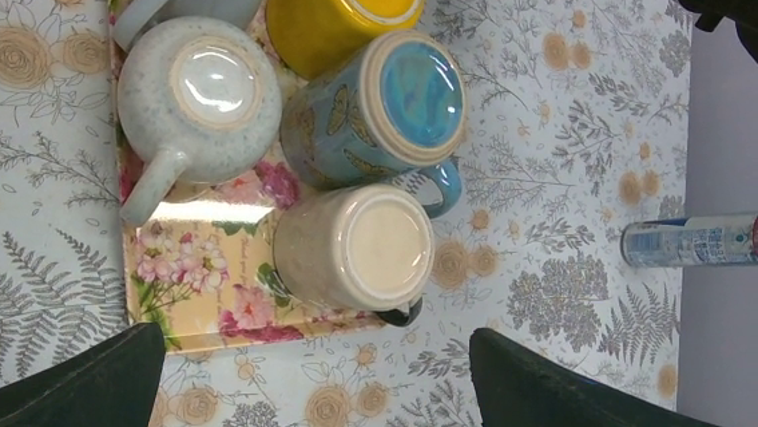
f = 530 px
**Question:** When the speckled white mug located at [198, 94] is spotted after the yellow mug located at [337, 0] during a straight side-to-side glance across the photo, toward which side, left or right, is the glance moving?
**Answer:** Left

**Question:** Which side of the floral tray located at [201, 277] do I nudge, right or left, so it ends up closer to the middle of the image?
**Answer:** Left

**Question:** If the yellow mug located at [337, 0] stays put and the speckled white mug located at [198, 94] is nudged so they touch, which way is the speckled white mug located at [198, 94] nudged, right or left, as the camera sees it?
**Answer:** Right

